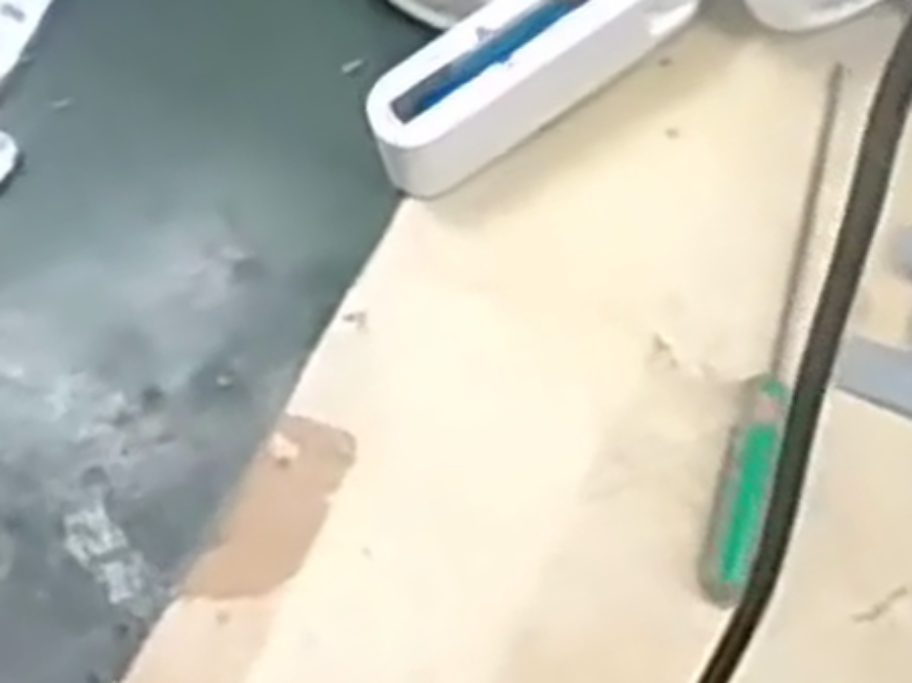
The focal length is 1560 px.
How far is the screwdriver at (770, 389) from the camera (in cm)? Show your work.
Edges: (838, 64), (716, 607)
Real size across the view ≈ 14.6 cm
Size in pixels = √((838 - 716)² + (607 - 64)²) = 557 px
Distance from the camera = focal length · real size / size in pixels = 1560 · 14.6 / 557 = 40.9 cm
